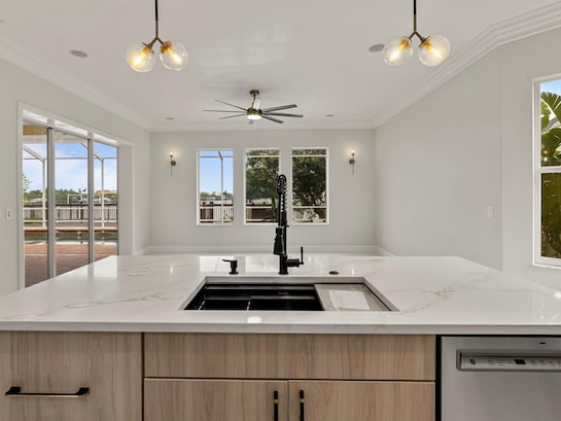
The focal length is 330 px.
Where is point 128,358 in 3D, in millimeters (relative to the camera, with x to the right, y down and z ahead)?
(-460, 446, 990)

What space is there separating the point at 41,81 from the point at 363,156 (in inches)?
231

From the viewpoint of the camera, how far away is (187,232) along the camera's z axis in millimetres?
7431

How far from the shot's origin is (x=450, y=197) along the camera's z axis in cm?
433

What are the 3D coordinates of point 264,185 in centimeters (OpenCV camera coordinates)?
(-38, -56, 750)

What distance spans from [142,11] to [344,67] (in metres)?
2.43

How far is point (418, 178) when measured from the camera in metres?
5.26

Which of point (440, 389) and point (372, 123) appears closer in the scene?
point (440, 389)

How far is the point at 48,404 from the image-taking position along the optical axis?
98 cm

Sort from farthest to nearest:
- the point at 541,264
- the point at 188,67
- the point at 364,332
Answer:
the point at 188,67
the point at 541,264
the point at 364,332

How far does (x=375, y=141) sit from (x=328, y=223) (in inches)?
80.8

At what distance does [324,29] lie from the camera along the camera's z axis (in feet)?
10.6

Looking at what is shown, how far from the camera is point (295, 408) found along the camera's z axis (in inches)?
39.2

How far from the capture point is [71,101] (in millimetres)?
4467

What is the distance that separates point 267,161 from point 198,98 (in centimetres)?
244

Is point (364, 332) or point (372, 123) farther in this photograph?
point (372, 123)

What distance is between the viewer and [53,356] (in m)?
0.98

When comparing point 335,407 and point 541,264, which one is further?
point 541,264

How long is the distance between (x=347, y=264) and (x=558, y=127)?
2.73 meters

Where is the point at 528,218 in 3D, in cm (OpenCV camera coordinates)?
(236, 8, 327)

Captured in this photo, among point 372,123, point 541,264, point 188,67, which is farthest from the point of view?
point 372,123

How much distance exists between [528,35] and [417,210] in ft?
8.80

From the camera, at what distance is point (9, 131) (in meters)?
3.44
